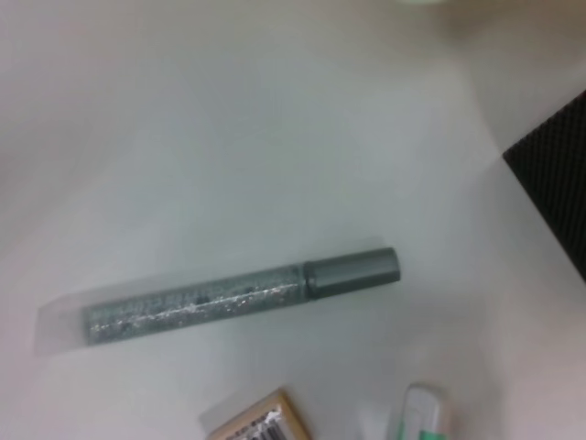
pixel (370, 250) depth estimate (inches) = 7.9
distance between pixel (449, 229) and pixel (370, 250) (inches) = 1.2
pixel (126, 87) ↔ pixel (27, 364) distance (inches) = 4.2
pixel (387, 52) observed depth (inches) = 8.3
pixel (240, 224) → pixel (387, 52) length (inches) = 3.4
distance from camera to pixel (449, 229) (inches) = 7.9
